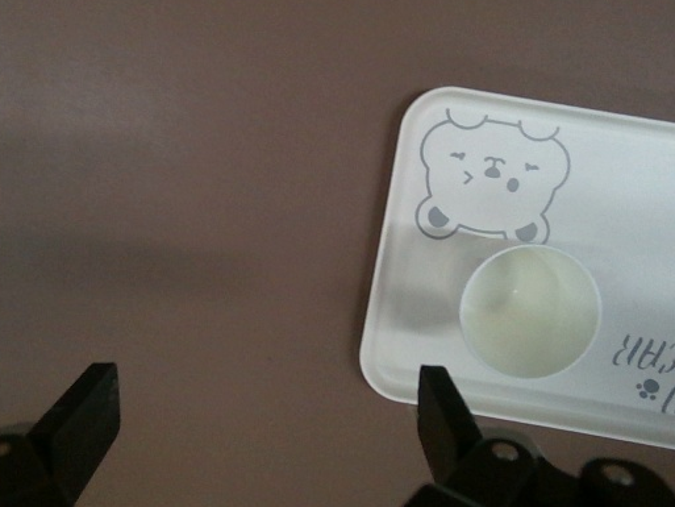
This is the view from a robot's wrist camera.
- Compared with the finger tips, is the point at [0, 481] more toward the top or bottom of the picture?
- bottom
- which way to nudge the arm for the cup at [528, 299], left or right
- right
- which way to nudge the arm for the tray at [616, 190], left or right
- right
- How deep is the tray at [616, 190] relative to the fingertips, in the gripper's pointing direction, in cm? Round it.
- 19cm
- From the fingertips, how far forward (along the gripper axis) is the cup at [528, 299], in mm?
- 191mm
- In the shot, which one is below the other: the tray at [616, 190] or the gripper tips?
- the gripper tips
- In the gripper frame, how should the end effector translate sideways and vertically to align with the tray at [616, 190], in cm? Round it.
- right by 23cm / up by 5cm
